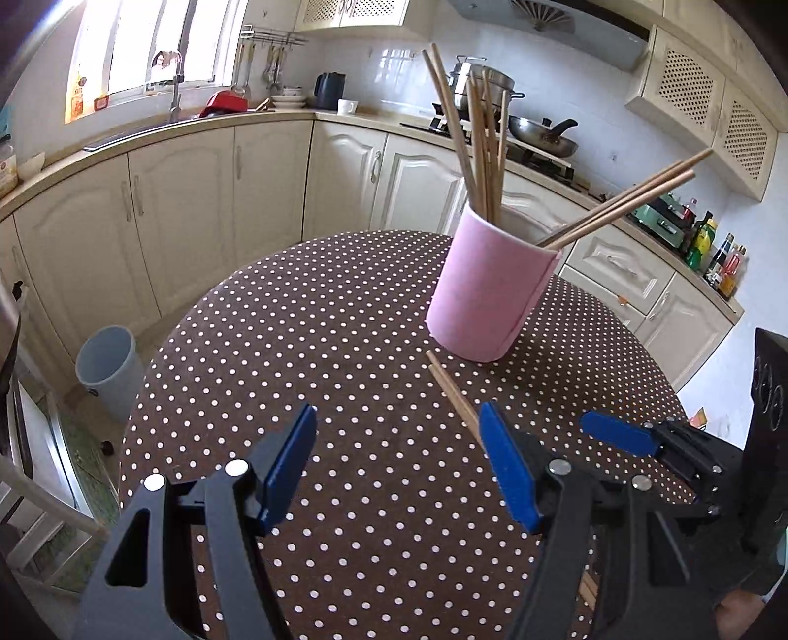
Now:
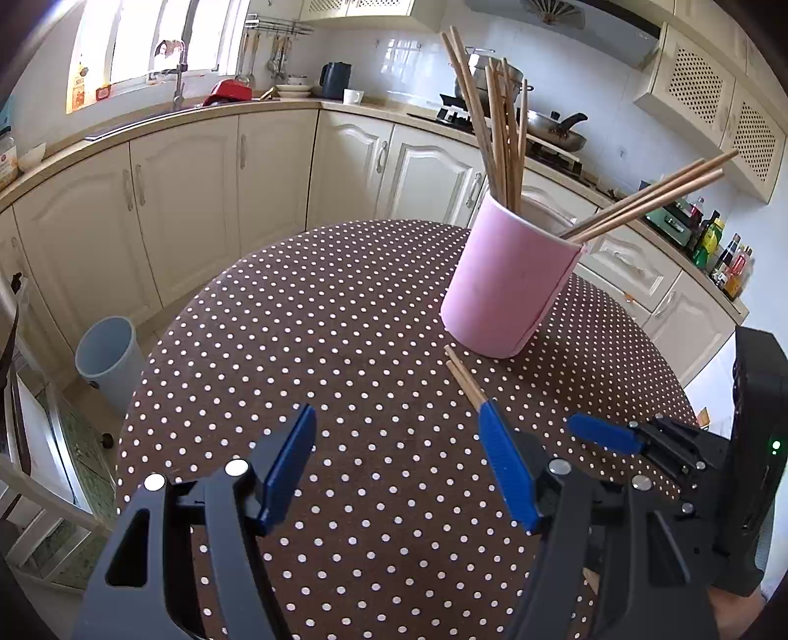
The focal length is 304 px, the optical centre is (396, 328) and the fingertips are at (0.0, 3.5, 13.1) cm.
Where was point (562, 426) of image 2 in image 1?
[545, 426]
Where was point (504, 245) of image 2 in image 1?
[482, 254]
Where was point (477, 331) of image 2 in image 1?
[460, 336]
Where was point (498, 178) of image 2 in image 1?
[477, 189]
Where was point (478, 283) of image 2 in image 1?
[460, 290]
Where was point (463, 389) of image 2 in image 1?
[445, 391]
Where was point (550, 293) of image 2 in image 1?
[528, 299]
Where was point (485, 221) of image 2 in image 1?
[464, 230]
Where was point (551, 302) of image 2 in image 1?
[531, 307]
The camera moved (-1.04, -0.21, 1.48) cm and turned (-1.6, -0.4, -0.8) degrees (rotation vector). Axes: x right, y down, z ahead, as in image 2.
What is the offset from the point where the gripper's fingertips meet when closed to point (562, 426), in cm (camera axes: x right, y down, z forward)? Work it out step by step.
Match in image 1: (545, 426)
Lens distortion: too large to triangulate
Estimated depth ≈ 22.8 cm
Right of the camera ≈ 14.6 cm
Down from the camera ≈ 8.6 cm
Offset = (right, down, depth) - fingertips = (14.6, 8.6, 22.8) - (0.0, 3.5, 13.1) = (14.6, 5.1, 9.7) cm
Between the fingers? no
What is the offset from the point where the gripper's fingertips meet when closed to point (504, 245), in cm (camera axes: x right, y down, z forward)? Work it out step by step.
Match in image 1: (482, 254)
Lens distortion: too large to triangulate
Estimated depth ≈ 20.6 cm
Right of the camera ≈ 7.8 cm
Down from the camera ≈ -6.0 cm
Offset = (right, down, depth) - fingertips = (7.8, -6.0, 20.6) - (0.0, 3.5, 13.1) = (7.8, -9.5, 7.5) cm
Between the fingers? no
